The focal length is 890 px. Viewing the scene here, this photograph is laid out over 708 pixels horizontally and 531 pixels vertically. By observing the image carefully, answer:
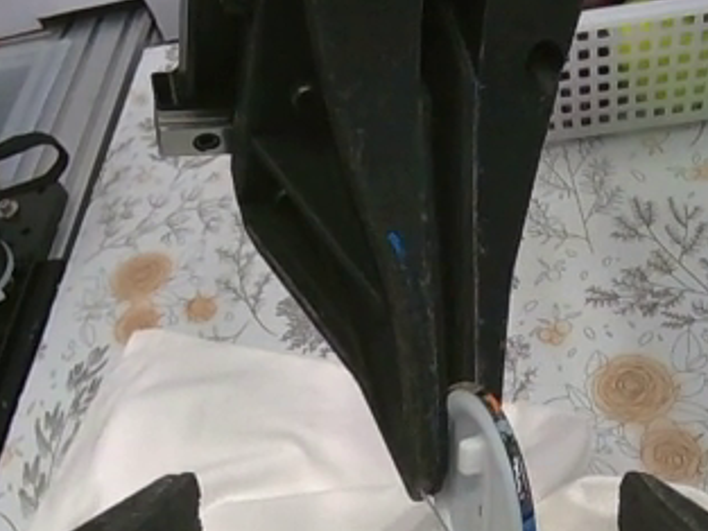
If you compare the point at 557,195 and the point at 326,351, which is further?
the point at 557,195

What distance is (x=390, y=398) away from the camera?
169mm

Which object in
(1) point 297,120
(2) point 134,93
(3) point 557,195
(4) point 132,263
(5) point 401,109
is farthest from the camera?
(2) point 134,93

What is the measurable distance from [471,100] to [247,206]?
6.5 centimetres

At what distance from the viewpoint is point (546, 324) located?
453 millimetres

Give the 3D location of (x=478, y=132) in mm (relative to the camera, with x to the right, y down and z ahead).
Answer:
(22, -23, 156)

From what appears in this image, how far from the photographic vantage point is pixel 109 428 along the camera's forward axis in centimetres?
45.1

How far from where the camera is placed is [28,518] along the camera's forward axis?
450mm

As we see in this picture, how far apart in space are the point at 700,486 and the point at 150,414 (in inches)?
10.58

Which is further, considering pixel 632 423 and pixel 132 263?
pixel 132 263

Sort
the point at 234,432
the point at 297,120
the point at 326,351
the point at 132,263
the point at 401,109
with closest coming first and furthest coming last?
the point at 401,109
the point at 297,120
the point at 234,432
the point at 326,351
the point at 132,263

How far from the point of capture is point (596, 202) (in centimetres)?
50.5

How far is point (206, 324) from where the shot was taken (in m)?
0.52

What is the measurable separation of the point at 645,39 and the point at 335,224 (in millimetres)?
342

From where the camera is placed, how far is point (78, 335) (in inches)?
21.05

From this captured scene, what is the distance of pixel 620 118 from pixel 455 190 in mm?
393

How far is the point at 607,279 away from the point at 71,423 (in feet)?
0.98

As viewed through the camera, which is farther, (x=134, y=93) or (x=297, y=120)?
(x=134, y=93)

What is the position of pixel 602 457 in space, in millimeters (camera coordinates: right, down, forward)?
(113, 87, 391)

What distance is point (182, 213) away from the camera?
589mm

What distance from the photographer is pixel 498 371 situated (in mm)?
163

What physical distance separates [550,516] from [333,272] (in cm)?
23.1

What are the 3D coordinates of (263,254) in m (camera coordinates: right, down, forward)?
(-0.019, -0.002, 0.198)
